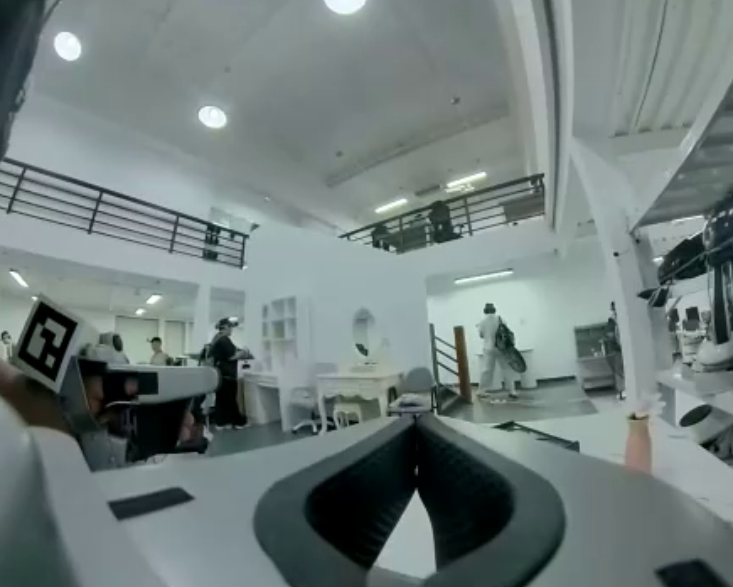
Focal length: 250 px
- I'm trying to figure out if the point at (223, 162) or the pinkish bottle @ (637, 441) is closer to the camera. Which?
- The pinkish bottle @ (637, 441) is closer.
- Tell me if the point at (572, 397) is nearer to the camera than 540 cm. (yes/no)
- yes
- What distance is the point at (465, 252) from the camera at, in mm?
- The camera is 4377 mm from the point at (465, 252).
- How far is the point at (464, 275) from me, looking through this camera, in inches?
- Approximately 209.7 in.
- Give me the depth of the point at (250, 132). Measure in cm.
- I'd estimate 510.5 cm.
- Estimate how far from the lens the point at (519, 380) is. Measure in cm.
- It's 428.4 cm away.
